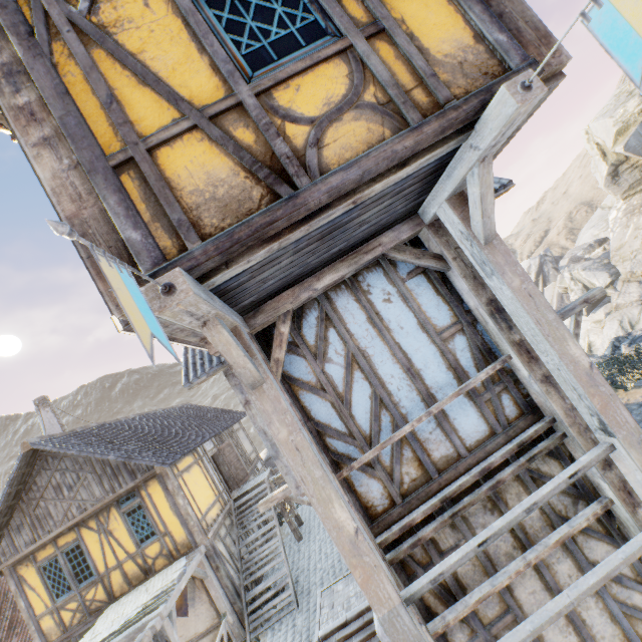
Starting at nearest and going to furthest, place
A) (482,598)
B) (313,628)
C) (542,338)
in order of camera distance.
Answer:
(542,338) < (482,598) < (313,628)

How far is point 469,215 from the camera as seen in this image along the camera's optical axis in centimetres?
323

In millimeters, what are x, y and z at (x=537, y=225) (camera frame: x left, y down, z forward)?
(-42974, -19044, 63812)

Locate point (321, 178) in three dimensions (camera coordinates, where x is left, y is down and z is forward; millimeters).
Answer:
(-4, -1032, 2316)

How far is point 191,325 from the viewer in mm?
2389

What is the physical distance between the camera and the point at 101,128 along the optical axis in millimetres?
2381

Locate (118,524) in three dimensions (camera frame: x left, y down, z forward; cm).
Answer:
(683, 687, 1085)

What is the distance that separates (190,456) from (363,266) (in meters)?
12.6

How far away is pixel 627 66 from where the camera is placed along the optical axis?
1.70 m

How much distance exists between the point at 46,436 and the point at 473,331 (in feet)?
45.5

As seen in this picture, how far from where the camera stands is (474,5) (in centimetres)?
261

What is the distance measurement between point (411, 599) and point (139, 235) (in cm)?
375

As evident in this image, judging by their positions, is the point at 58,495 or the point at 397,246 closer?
the point at 397,246

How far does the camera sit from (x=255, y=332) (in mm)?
3898

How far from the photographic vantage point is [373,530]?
371 cm

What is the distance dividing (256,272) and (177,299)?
39.1 inches

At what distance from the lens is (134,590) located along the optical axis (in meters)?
10.1

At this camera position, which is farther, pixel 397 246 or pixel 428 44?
pixel 397 246

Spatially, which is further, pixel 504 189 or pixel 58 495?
pixel 58 495

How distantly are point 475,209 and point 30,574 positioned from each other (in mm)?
16301

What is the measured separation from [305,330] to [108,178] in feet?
8.24

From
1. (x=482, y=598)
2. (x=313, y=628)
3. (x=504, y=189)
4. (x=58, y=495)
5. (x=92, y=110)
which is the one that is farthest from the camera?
(x=58, y=495)

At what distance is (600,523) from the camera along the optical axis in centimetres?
384
